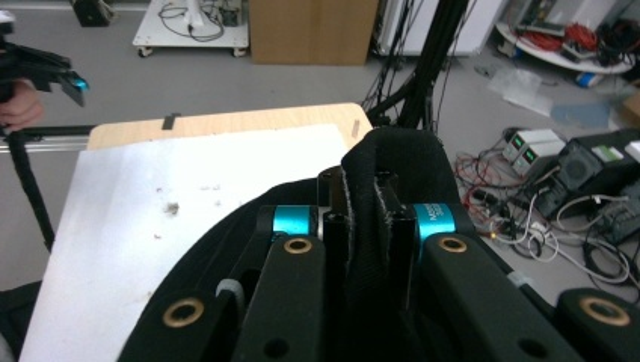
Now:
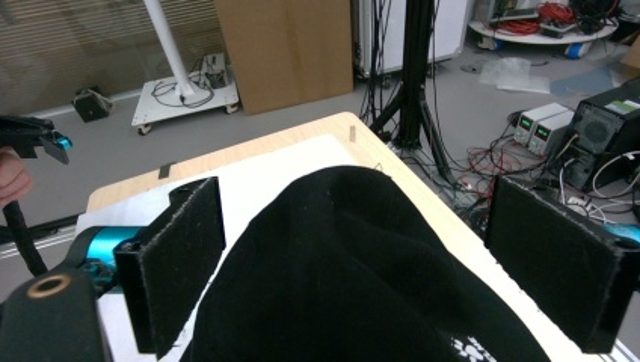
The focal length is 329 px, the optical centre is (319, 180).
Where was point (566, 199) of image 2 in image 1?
[530, 223]
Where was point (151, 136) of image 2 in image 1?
[151, 61]
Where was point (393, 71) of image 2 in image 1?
[409, 55]
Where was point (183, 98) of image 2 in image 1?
[191, 28]
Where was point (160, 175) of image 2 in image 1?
[164, 126]
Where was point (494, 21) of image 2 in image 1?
[520, 28]
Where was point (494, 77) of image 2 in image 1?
[503, 86]
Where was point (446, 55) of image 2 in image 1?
[465, 51]
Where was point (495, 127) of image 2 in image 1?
[489, 137]
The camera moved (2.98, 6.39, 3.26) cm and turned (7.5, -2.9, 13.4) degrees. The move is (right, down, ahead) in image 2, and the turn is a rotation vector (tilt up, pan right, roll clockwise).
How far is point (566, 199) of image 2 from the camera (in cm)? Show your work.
In image 1: (530, 223)
Lens distortion: small
With the camera's turn undone = (530, 223) rotated by (-7.5, 2.9, -13.4) degrees = (568, 214)
Disparity in y = 214 - 199 = 15 px
Pixels from centre = 214 - 180 = 34 px
Depth = (focal length × move down - pixels from centre × move ahead) / disparity = (329 × 6.39 - 34 × 3.26) / 15 = (2102.31 - 110.84) / 15 = 1991.47 / 15 = 132.8 cm
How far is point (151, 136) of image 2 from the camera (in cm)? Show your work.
In image 1: (151, 61)
Lens distortion: small
With the camera's turn undone = (151, 61) rotated by (-7.5, 2.9, -13.4) degrees = (159, 147)
Disparity in y = 147 - 136 = 11 px
Pixels from centre = 147 - 180 = -33 px
Depth = (focal length × move down - pixels from centre × move ahead) / disparity = (329 × 6.39 - (-33) × 3.26) / 11 = (2102.31 - (-107.58)) / 11 = 2209.89 / 11 = 200.9 cm
